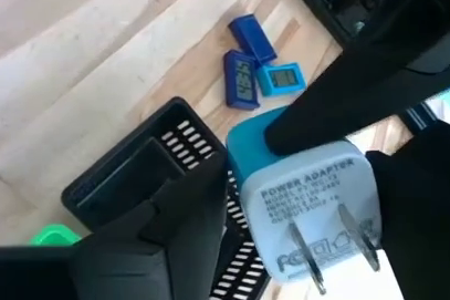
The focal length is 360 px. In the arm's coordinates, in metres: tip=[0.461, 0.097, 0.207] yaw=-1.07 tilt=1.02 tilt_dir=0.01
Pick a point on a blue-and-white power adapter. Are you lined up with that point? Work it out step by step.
Blue-and-white power adapter: pixel (304, 204)
Where the gripper would land if lowered straight down: (103, 246)
Error right in the image ≈ -0.014 m (as if seen from straight overhead; perspective puts the point's pixel right of the landing spot)
Error up in the image ≈ -0.015 m (as if seen from straight overhead; perspective puts the point's pixel above the landing spot)
Image right, in the arm's axes = (cos(yaw), sin(yaw)) = (cos(-1.07), sin(-1.07)) = (0.480, -0.877)
Image up, in the arm's axes = (-sin(yaw), cos(yaw)) = (0.877, 0.480)
Move = error right × image right + error up × image up = -0.014 × (0.480, -0.877) + (-0.015) × (0.877, 0.480) = (-0.020, 0.005) m
Goal = tip + move = (0.461, 0.097) + (-0.020, 0.005) = (0.441, 0.102) m
Distance to move = √((-0.020)² + 0.005²) = 0.021 m
Lined up (within 0.02 m)? 0.021 ≥ 0.02, so no
